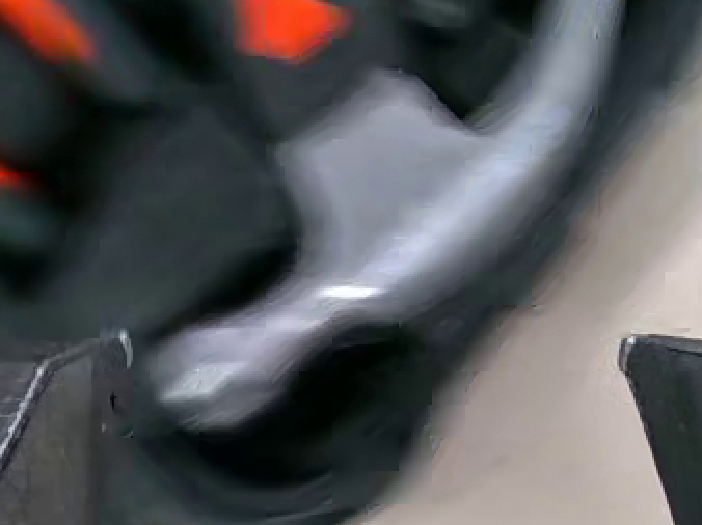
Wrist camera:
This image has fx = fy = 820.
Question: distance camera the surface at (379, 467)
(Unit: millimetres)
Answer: 137 mm

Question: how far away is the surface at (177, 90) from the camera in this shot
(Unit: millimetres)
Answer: 154 mm

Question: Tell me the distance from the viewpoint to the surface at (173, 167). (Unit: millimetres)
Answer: 150 mm

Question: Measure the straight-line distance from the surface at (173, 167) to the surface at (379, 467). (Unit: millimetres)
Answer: 66 mm

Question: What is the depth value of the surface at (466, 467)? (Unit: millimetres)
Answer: 144 mm

